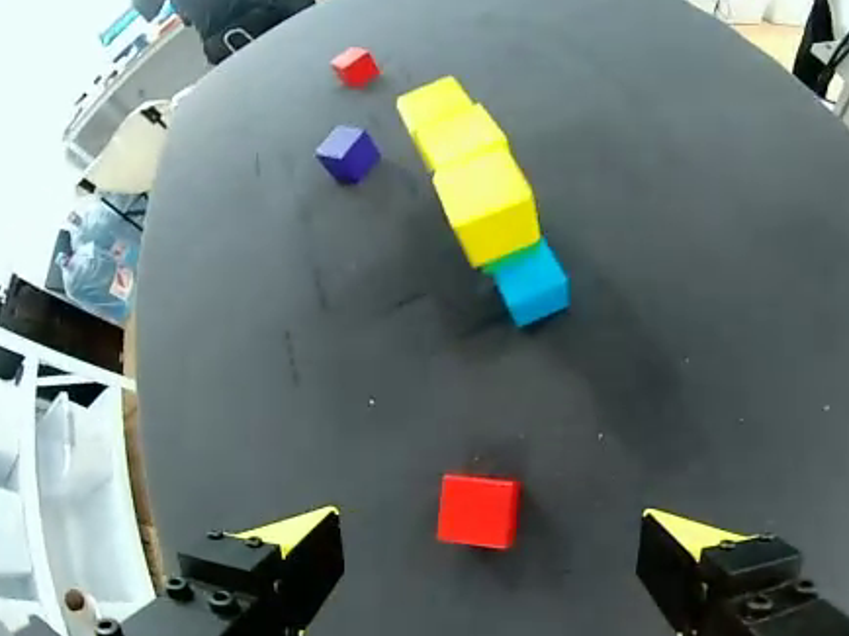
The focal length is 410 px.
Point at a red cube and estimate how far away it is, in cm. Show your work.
Pixel: (476, 503)
Edges: (441, 508), (517, 516)
Size in the image = √((517 - 441)² + (516 - 508)²) = 76 px
Physical size ≈ 3.3 cm
Distance = focal length × physical size / size in the image = 410 × 3.3 / 76 = 17.8 cm
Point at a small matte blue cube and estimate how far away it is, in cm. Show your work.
Pixel: (533, 282)
Edges: (504, 298), (561, 269)
Size in the image = √((561 - 504)² + (298 - 269)²) = 64 px
Physical size ≈ 3.1 cm
Distance = focal length × physical size / size in the image = 410 × 3.1 / 64 = 19.9 cm
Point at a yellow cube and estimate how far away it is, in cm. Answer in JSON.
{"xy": [484, 190], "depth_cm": 14.0}
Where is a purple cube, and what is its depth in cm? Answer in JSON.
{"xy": [349, 151], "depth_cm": 24.8}
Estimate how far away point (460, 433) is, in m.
0.208
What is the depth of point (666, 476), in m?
0.183
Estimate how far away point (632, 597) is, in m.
0.169
